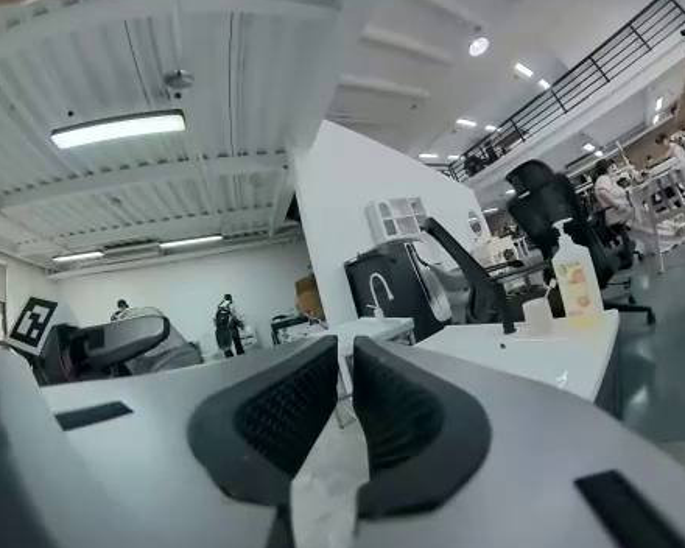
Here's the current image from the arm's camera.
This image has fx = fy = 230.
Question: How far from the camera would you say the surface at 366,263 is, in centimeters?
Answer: 198.9 centimeters.

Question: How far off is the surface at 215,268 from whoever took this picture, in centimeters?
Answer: 495.5 centimeters.

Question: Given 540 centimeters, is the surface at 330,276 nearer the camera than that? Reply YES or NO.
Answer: YES.

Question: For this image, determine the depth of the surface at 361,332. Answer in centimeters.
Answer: 144.8 centimeters.

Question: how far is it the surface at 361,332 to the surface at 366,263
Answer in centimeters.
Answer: 70.2 centimeters.

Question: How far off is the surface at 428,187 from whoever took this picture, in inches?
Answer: 156.1 inches.

